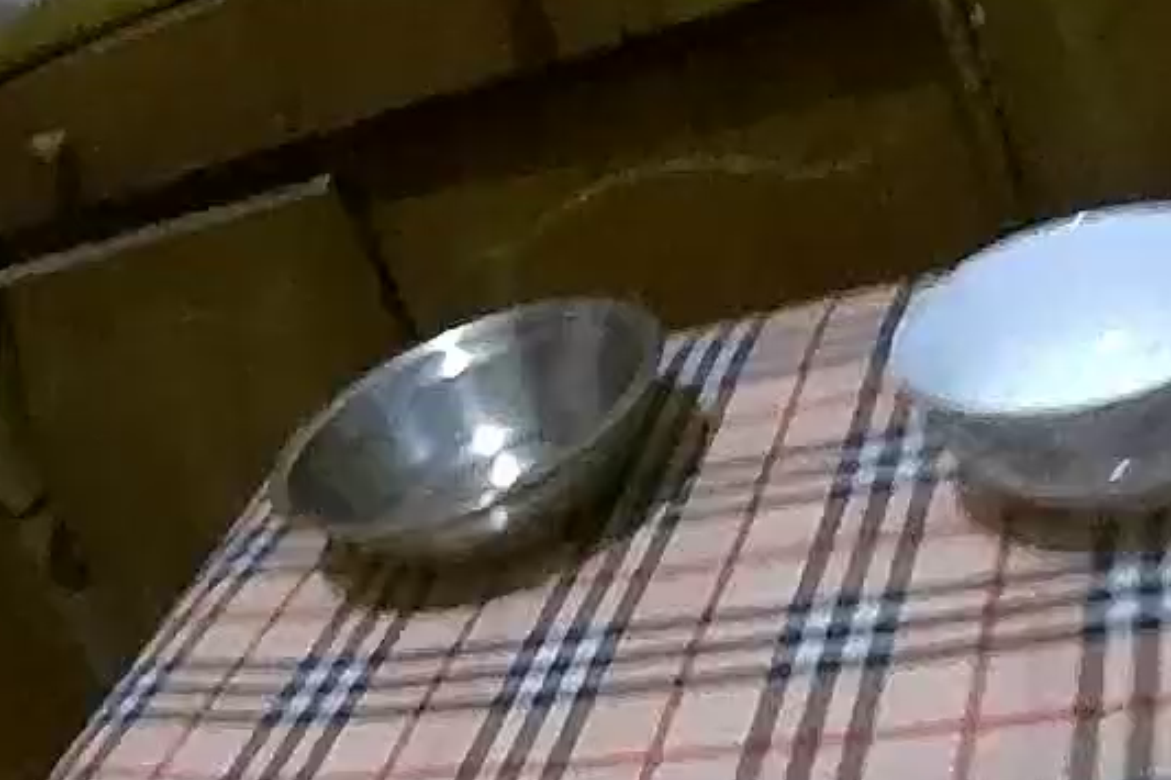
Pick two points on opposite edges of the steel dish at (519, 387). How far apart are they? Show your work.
Real span ≈ 16.0 cm
Opposite edges: (312, 524), (660, 350)
Span in the image = √((660 − 312)² + (524 − 350)²) = 389 px
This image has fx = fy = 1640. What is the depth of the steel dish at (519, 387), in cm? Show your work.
Depth = focal length × real span / span in the image = 1640 × 16.0 / 389 = 67.5 cm
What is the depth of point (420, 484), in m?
0.702
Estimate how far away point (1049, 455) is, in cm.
48.1
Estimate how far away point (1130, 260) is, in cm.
55.1
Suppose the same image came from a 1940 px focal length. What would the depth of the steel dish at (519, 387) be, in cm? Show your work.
Depth = focal length × real span / span in the image = 1940 × 16.0 / 389 = 79.8 cm
